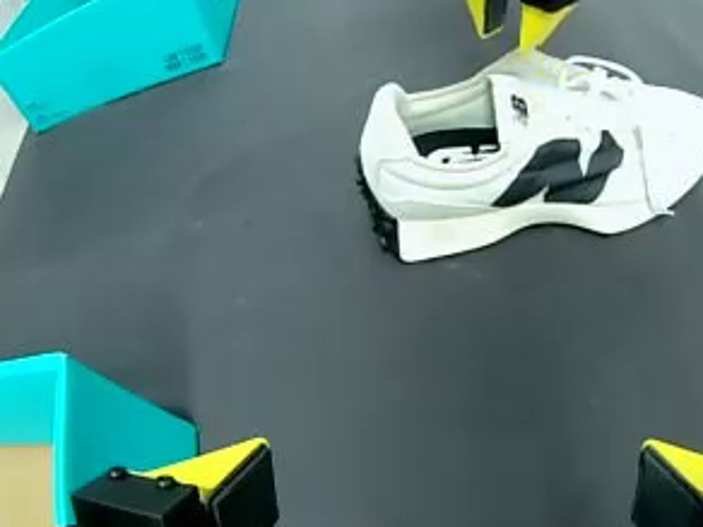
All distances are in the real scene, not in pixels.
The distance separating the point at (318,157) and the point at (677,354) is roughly thirty-three centimetres.
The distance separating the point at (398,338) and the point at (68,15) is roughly fifty centimetres.
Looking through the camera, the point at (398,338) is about thirty-four centimetres away.
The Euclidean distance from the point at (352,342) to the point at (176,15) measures forty-one centimetres.
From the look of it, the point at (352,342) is thirty-five centimetres from the camera.
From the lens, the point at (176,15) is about forty-nine centimetres away.
